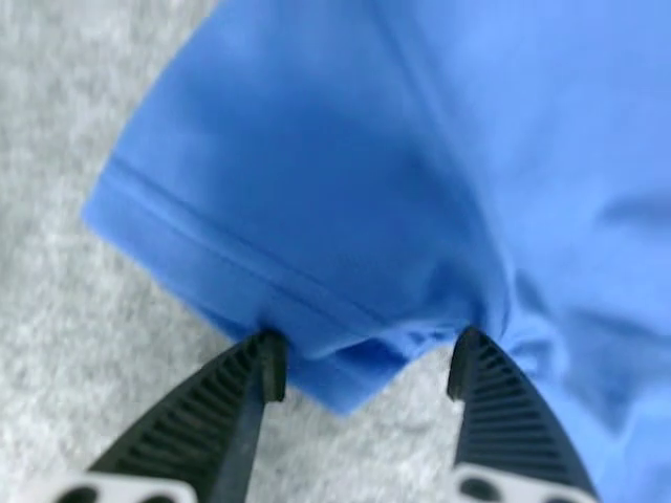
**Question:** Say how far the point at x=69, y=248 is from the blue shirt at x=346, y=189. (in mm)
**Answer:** 83 millimeters

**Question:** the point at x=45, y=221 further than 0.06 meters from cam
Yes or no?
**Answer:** yes

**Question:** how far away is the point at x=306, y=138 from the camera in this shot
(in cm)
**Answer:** 13.7 centimeters

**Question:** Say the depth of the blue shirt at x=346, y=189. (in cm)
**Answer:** 13.8 centimeters

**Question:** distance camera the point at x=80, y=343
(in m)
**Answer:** 0.138 meters

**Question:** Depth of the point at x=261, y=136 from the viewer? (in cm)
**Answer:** 13.5 centimeters

